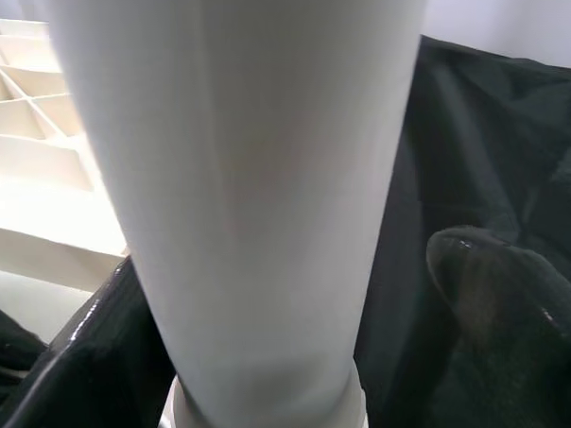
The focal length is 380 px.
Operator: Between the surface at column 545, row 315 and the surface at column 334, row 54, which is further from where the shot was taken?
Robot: I think the surface at column 545, row 315.
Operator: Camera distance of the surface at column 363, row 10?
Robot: It's roughly 0.038 m from the lens.
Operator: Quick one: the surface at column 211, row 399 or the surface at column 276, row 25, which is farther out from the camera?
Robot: The surface at column 211, row 399, I'd say.
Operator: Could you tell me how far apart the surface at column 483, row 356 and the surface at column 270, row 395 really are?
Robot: I'd say 0.043 m.
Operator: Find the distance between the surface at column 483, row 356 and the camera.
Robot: About 0.074 m.
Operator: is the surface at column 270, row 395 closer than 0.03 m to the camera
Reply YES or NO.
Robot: NO.
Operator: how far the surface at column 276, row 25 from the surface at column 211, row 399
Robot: About 0.057 m, straight-line.
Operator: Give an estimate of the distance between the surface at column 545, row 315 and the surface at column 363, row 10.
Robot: The distance is about 0.055 m.
